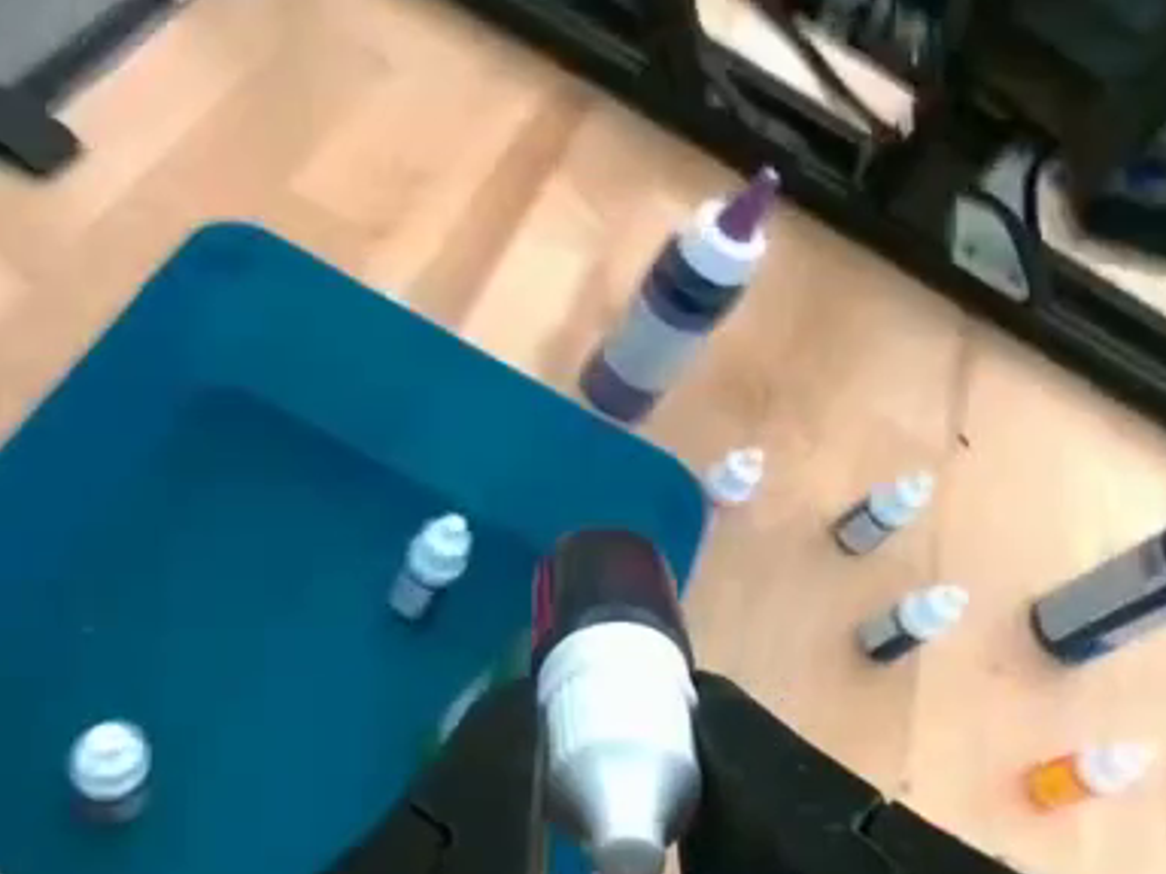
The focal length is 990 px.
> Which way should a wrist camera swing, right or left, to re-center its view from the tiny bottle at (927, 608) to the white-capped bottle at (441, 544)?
left
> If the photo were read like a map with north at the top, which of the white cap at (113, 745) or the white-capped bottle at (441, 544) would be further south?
the white cap
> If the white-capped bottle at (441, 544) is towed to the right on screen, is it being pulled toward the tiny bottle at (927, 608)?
yes
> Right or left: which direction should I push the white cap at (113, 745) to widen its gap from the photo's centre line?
left
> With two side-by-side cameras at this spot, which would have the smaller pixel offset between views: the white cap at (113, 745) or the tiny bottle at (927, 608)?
the tiny bottle
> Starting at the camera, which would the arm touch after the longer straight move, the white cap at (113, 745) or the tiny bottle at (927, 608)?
the tiny bottle
